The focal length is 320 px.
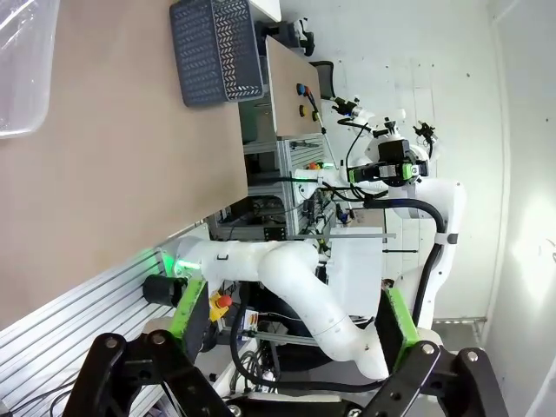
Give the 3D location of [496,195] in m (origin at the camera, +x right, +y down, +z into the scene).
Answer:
(2.617, -0.215, 3.147)

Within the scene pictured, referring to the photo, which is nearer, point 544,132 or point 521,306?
point 544,132

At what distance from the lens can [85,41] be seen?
1.435 feet

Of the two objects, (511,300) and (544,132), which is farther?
(511,300)

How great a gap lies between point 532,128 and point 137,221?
3531mm

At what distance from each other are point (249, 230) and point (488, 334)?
12.262 ft

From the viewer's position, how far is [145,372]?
0.092 metres

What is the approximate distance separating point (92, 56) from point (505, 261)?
427.0cm

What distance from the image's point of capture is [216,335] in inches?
40.88

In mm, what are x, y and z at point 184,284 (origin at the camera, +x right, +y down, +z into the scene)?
(-257, 196, 824)

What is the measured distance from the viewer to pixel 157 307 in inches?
32.57

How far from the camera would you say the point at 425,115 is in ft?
10.660

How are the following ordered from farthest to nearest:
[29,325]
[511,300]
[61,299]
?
[511,300] → [61,299] → [29,325]

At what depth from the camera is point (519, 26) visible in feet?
7.017

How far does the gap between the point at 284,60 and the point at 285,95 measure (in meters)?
0.278

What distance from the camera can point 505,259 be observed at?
125.14 inches

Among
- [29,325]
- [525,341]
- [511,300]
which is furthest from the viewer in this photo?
[511,300]

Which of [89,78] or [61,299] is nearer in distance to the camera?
[89,78]

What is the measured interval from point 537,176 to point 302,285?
3100mm

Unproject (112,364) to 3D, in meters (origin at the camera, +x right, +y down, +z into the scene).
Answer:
(-0.054, 0.049, 0.084)

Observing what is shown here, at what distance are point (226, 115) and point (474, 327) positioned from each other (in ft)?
14.343

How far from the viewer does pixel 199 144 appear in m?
0.792

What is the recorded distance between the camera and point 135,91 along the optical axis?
574 millimetres
